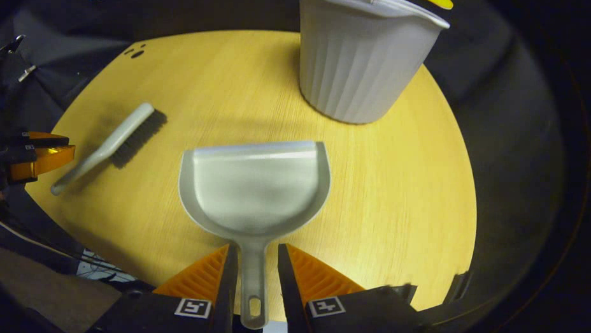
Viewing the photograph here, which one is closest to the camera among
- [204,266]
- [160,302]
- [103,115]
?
[160,302]

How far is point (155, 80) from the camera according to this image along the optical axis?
0.390 metres

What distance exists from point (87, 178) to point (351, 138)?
1.768 ft

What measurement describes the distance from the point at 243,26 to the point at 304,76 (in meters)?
0.407

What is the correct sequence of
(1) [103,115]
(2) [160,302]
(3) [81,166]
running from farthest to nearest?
(1) [103,115]
(3) [81,166]
(2) [160,302]

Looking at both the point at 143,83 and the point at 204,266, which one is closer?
the point at 204,266

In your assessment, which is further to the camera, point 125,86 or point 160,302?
point 125,86

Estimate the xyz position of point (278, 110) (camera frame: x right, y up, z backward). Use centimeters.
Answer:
(-2.9, 12.0, -36.8)

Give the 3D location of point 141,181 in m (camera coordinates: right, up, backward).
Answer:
(-0.262, -0.032, -0.277)

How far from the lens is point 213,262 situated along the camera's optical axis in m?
0.115

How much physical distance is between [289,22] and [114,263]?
80.0 cm

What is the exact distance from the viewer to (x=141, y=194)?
10.51 inches

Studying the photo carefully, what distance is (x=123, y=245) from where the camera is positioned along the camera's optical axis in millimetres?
220

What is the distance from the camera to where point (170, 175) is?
289mm

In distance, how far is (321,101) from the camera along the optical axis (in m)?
0.329

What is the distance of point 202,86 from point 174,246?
0.370 metres

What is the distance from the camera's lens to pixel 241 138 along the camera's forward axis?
331 millimetres

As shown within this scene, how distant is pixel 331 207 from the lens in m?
0.285

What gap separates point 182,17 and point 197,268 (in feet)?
2.485

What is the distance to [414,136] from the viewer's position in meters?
0.351

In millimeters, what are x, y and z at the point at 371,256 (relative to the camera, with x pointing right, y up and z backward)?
(115, -143, -254)

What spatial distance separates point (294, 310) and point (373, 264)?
225 millimetres
